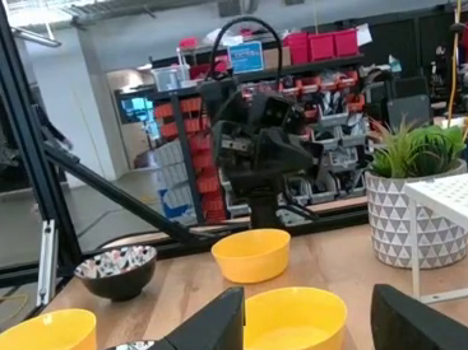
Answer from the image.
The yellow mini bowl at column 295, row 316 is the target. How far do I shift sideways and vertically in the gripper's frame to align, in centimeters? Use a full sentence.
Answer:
The alignment correction needed for the yellow mini bowl at column 295, row 316 in the gripper's frame is 2.1cm right and 18.6cm down.
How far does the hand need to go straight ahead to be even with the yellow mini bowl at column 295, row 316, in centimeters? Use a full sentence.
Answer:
The remaining forward travel before the fingers are even with the yellow mini bowl at column 295, row 316 is 29.1cm.
